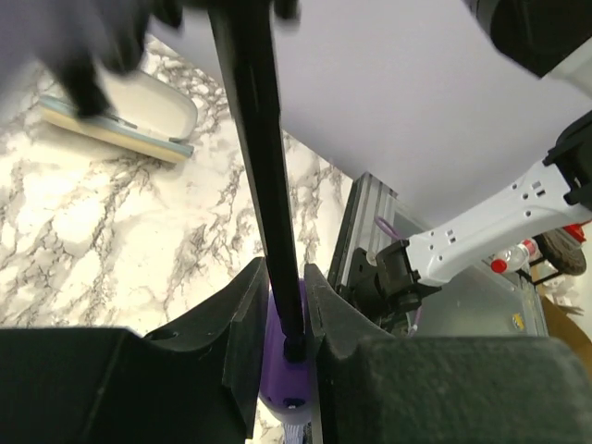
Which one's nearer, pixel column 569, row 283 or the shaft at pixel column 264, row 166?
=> The shaft at pixel column 264, row 166
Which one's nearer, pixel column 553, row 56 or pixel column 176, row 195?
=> Pixel column 553, row 56
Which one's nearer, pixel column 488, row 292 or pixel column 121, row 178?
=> Pixel column 121, row 178
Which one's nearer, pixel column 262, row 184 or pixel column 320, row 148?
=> Pixel column 262, row 184
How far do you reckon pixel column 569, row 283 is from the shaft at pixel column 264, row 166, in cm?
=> 262.9 cm
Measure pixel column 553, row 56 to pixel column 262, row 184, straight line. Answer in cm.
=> 19.2 cm
